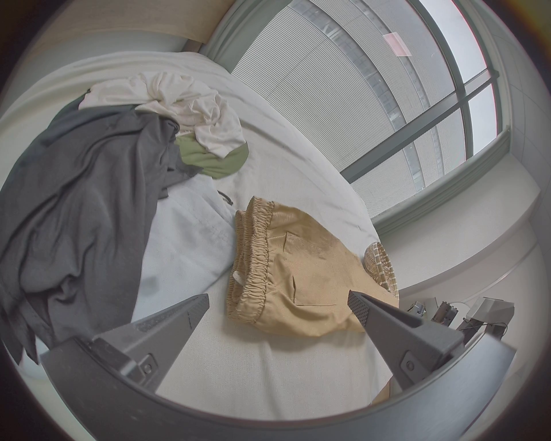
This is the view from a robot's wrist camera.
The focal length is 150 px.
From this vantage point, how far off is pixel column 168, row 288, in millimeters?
About 118 mm.
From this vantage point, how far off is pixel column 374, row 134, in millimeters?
About 1071 mm.
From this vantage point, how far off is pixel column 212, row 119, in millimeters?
About 240 mm.
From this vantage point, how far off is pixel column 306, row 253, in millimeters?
About 226 mm.
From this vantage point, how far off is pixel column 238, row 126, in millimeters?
About 308 mm.
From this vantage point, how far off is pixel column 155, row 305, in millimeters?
About 102 mm.
